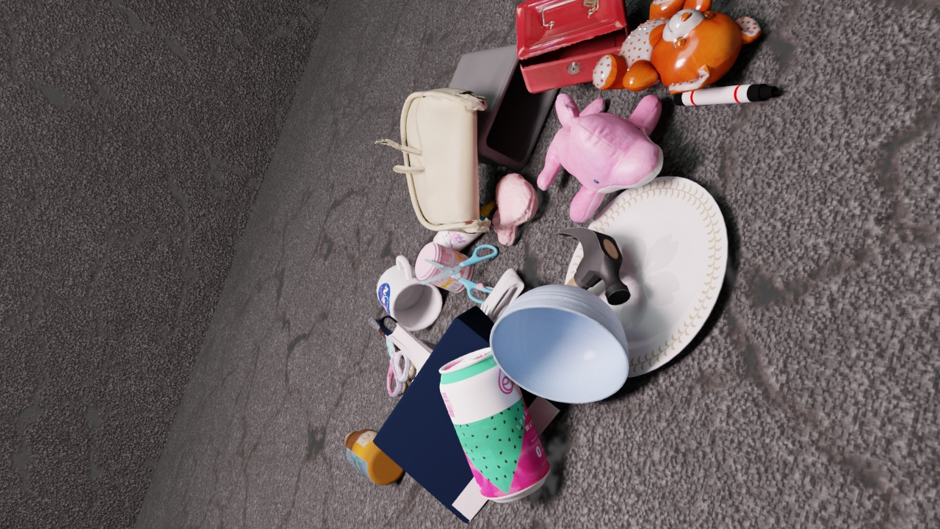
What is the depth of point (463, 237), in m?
1.099
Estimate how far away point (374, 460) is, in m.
1.093
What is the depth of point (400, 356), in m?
1.190
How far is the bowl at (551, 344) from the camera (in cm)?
74.4
